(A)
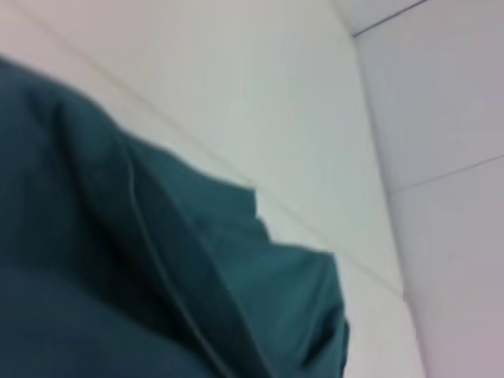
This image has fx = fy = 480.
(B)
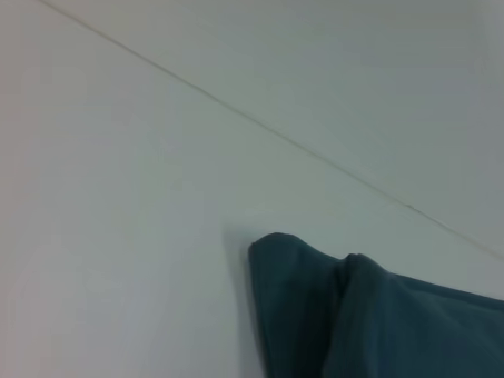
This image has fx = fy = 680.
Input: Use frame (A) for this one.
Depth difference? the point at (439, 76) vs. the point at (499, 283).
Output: About 6.9 inches.
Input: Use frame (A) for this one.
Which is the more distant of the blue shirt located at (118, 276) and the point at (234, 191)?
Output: The point at (234, 191).
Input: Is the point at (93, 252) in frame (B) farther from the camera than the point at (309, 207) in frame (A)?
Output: No.
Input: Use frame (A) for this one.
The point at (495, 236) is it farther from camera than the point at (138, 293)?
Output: Yes.
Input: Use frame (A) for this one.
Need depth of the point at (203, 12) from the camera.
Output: About 18.0 inches.
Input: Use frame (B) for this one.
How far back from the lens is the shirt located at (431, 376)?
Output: About 9.7 inches.
